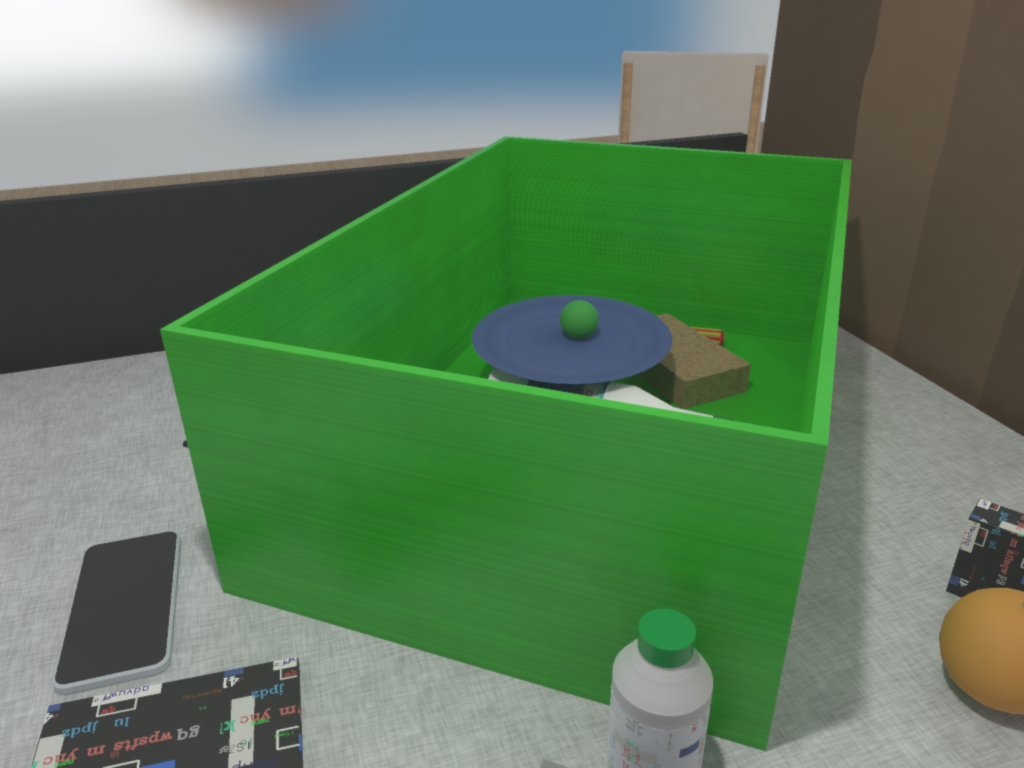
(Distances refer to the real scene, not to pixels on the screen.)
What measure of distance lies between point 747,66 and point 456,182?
180.8cm

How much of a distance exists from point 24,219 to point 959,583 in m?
0.98

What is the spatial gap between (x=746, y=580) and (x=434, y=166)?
0.74 metres

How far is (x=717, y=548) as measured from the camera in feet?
1.45

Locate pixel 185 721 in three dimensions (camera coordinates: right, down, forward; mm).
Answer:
(-203, 210, 511)

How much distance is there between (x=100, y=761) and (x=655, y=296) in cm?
76.3

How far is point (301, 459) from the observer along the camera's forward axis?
528mm

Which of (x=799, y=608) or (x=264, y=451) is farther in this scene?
(x=799, y=608)

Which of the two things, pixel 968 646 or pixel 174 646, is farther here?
pixel 174 646

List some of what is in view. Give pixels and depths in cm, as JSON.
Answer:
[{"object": "phone", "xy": [120, 613], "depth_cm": 59.6}, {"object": "bottle", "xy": [659, 696], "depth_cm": 43.0}]

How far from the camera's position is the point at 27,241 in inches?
36.51

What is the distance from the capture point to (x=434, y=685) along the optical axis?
1.788 feet

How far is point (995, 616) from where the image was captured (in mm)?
501

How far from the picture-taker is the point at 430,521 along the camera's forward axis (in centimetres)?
51.1

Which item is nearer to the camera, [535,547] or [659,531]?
[659,531]

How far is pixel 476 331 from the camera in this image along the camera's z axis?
84.9 centimetres

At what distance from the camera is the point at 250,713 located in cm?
51.6

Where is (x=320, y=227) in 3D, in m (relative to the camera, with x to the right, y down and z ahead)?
(-0.239, -0.196, 1.028)
